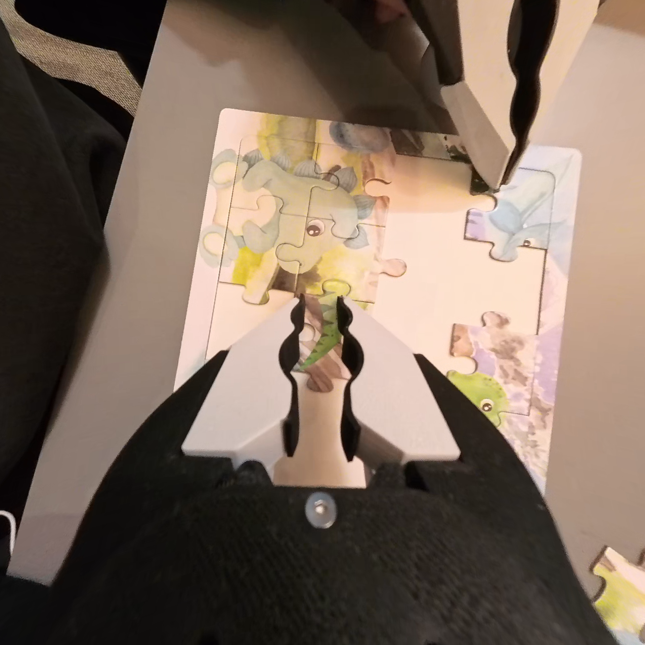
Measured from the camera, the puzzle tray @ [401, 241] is 160 millimeters away.
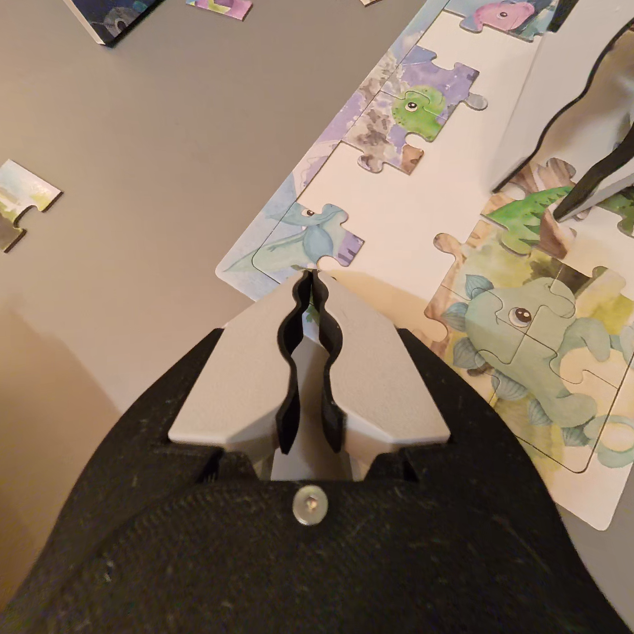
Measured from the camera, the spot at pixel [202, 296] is 159 millimeters away.
